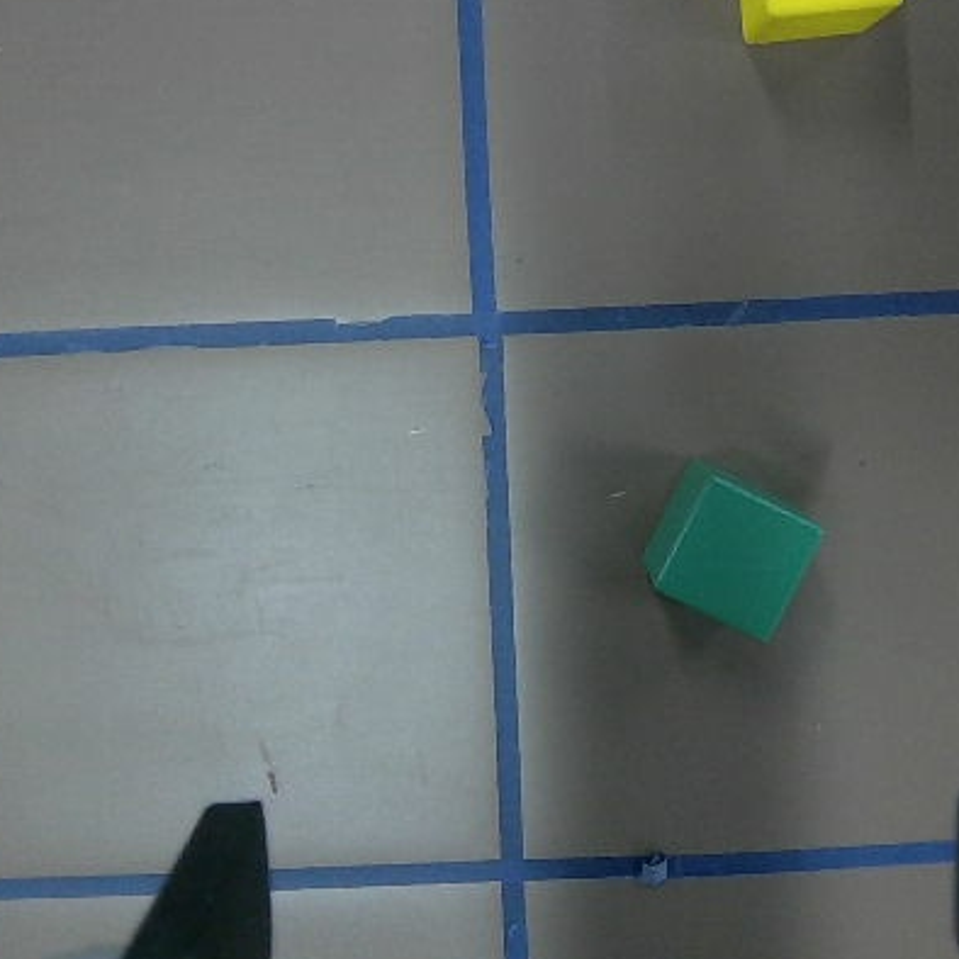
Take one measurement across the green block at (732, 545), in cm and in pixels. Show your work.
Real size: about 5.5 cm
Edges: (698, 612), (762, 491)
Apparent size = sqrt((762 - 698)^2 + (612 - 491)^2) = 137 px
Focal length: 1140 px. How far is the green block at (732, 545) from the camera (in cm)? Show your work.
Distance = focal length * real size / apparent size = 1140 * 5.5 / 137 = 45.8 cm
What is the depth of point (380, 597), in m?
0.497
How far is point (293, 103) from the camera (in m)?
0.463
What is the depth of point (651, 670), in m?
0.502
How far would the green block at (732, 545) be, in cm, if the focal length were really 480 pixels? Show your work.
Distance = focal length * real size / apparent size = 480 * 5.5 / 137 = 19.3 cm
